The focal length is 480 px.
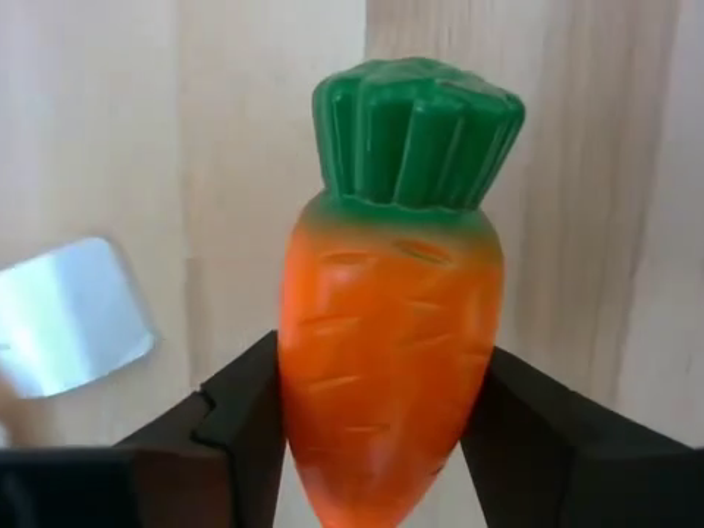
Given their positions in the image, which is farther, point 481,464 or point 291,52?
point 291,52

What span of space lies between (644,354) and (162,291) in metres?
0.18

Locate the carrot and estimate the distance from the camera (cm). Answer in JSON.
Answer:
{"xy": [392, 338], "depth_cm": 7.4}

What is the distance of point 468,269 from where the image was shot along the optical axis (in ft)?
0.25

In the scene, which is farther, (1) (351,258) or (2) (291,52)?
(2) (291,52)

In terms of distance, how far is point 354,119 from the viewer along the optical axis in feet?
0.24

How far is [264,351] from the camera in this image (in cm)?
9.1

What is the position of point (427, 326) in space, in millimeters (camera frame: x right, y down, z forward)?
(12, 10, 74)

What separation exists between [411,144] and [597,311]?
13.8cm

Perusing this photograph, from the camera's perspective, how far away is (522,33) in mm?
156

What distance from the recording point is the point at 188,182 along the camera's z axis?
6.01 inches

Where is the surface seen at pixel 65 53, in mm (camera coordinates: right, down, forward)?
(-89, -65, 141)

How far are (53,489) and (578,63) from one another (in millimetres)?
179

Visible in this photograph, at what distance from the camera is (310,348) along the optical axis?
76 mm

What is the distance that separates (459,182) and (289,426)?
0.05m

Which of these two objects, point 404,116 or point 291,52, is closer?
point 404,116

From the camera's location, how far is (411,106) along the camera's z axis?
7.0 cm

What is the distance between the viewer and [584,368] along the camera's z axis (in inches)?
7.16
